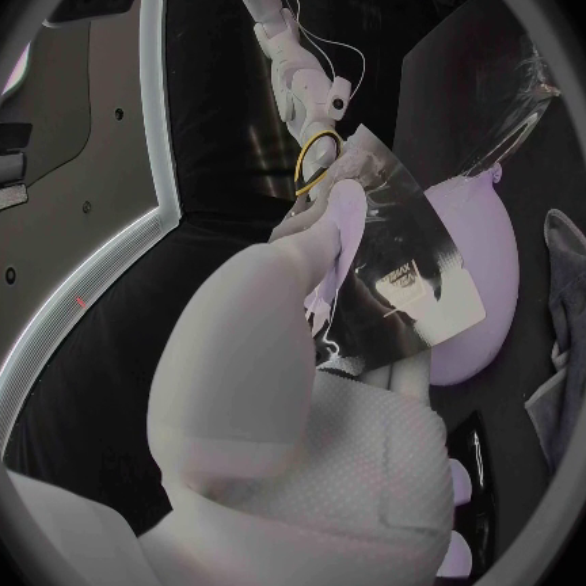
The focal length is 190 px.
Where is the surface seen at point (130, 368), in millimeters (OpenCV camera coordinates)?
(-776, 306, 653)

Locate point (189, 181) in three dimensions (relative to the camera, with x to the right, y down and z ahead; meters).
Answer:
(-0.930, -0.800, 1.367)

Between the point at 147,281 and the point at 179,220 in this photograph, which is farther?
the point at 179,220

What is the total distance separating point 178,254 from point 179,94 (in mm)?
1070

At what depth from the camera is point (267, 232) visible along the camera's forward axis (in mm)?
1318

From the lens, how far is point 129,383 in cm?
60.9

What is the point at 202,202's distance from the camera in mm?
1447

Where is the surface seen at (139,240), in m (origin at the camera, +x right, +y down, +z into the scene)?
(-1.262, -0.329, 1.162)

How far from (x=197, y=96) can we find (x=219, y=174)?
0.541 m

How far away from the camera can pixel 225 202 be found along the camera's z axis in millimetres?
1394

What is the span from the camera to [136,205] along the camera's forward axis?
1.063m

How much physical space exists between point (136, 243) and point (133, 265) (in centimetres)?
14.5

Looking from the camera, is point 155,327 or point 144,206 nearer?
point 155,327

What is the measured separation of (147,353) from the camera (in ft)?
2.353

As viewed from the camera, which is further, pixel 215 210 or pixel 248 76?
pixel 215 210

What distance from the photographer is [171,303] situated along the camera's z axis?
92.5 cm

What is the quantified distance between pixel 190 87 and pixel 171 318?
1.375 m

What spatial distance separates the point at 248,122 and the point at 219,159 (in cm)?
35.0

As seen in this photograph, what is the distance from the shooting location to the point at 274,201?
4.257ft

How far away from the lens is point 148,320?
83.8 centimetres

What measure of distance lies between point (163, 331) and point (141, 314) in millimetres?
235
